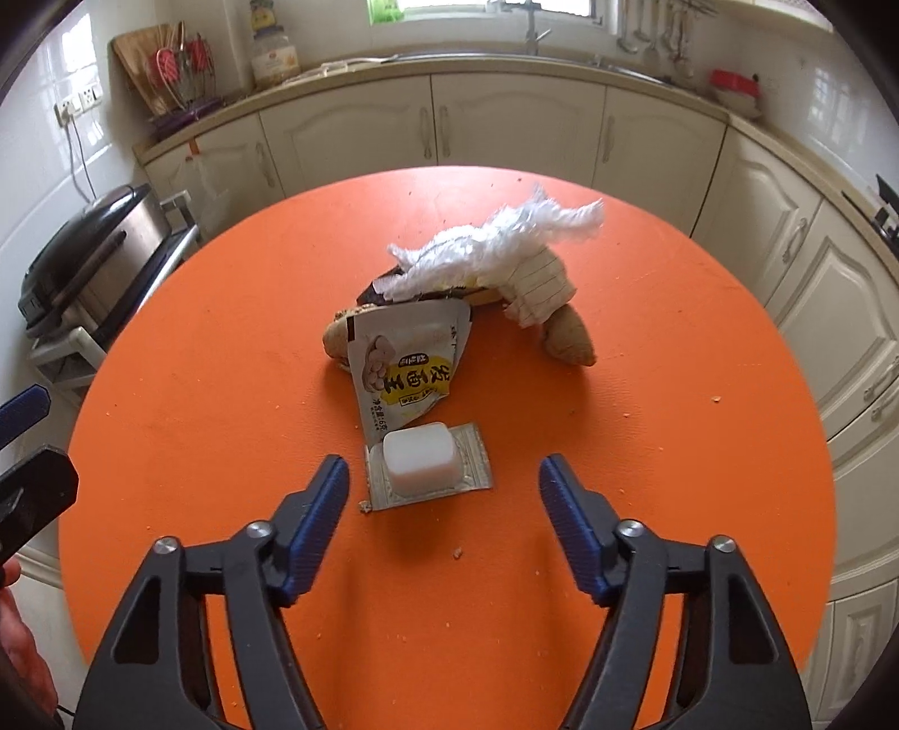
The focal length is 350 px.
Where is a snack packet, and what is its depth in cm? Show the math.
Pixel: (404, 351)
Opposite edges: (403, 303), (424, 413)
Apparent size = sqrt((424 - 403)^2 + (413 - 303)^2) = 112 px
Physical size: about 4.8 cm
Depth = focal length * physical size / apparent size = 350 * 4.8 / 112 = 15.0 cm
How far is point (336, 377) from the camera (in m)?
0.172
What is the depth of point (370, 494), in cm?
13.4
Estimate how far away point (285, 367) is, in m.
0.178
